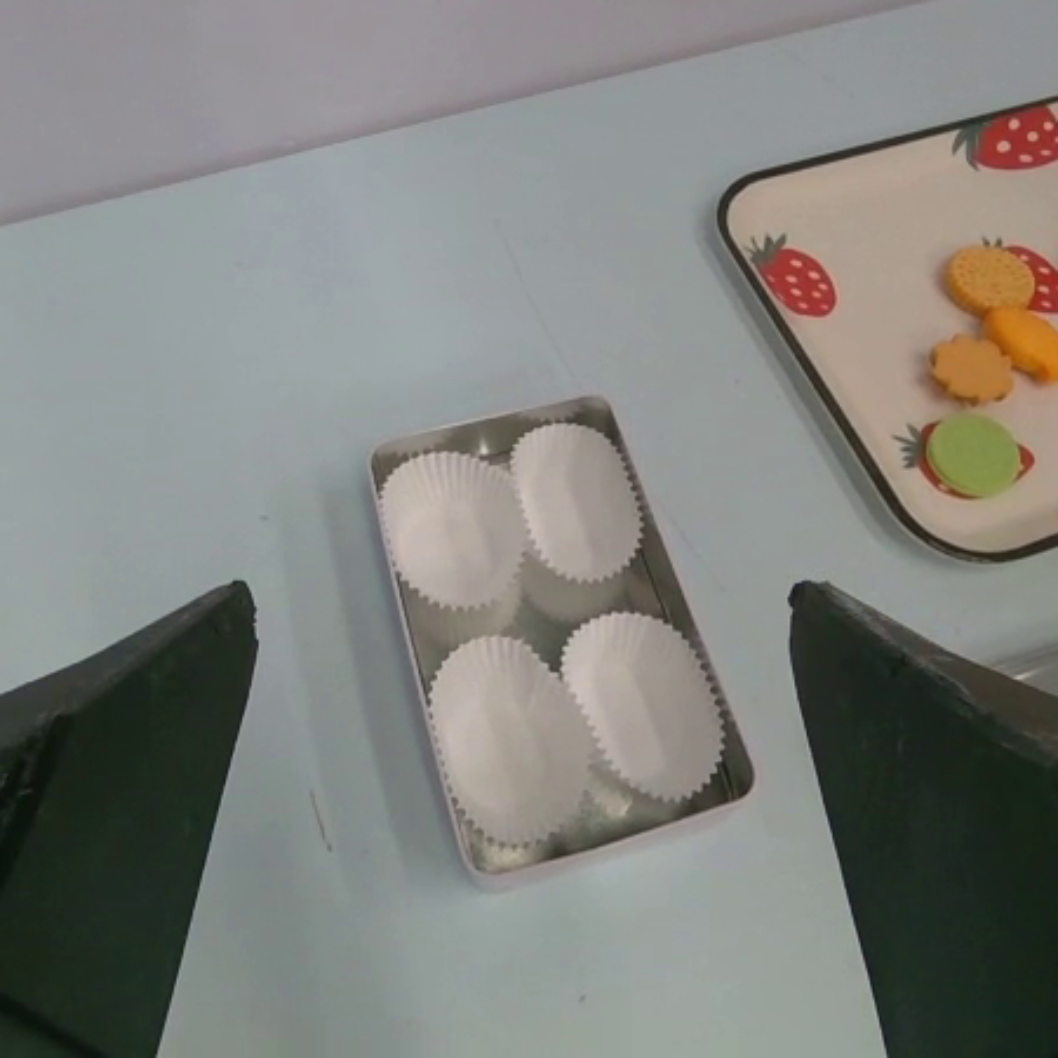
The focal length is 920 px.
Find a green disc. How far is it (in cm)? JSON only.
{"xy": [974, 452], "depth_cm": 45.4}
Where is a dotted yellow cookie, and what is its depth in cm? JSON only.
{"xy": [988, 280], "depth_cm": 50.3}
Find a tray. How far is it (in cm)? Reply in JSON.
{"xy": [880, 212], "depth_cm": 54.0}
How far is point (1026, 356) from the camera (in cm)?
47.4
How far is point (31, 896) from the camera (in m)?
0.084
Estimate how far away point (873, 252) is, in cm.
52.5
